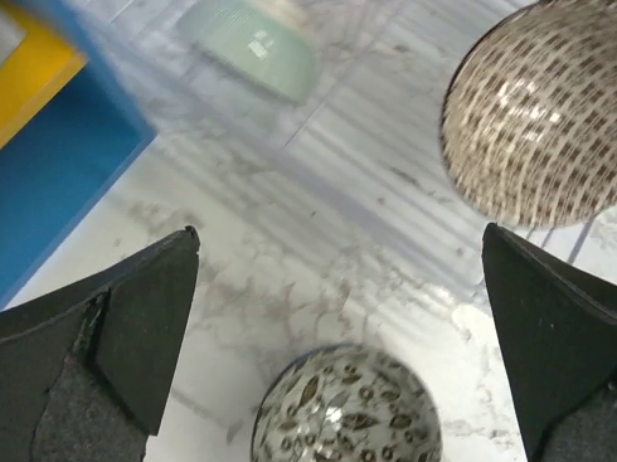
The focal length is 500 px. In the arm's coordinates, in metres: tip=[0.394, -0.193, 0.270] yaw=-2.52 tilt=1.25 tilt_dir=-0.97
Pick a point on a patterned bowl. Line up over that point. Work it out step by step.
Patterned bowl: pixel (346, 412)
Where the gripper would land: (326, 318)
Error right in the picture ≈ 0.011 m
Error up in the picture ≈ -0.061 m
Picture right, in the arm's axes = (cos(yaw), sin(yaw)) = (cos(-2.52), sin(-2.52)) = (-0.813, -0.582)
Picture up, in the arm's axes = (-sin(yaw), cos(yaw)) = (0.582, -0.813)
Move = error right · picture right + error up · picture up = 0.011 · (-0.813, -0.582) + (-0.061) · (0.582, -0.813) = (-0.044, 0.043) m
Target = tip + move = (0.394, -0.193) + (-0.044, 0.043) = (0.350, -0.150) m
Length of the move = √((-0.044)² + 0.043²) = 0.062 m
Already lined up (within 0.02 m)? 0.062 ≥ 0.02, so no
